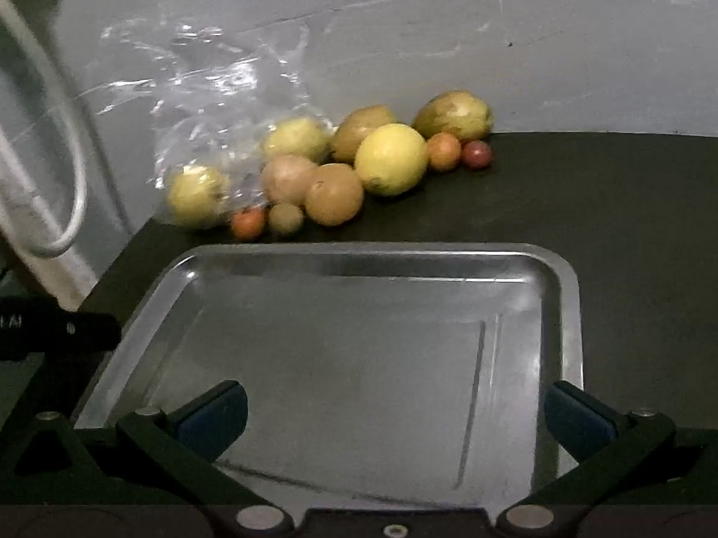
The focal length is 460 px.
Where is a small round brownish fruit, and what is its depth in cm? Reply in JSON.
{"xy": [443, 146], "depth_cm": 36.1}
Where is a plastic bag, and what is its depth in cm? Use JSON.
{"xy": [218, 90], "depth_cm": 35.4}
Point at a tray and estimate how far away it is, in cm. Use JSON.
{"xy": [392, 371], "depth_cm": 25.4}
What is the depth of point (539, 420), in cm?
21.0
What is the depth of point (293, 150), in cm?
39.6
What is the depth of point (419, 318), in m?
0.273
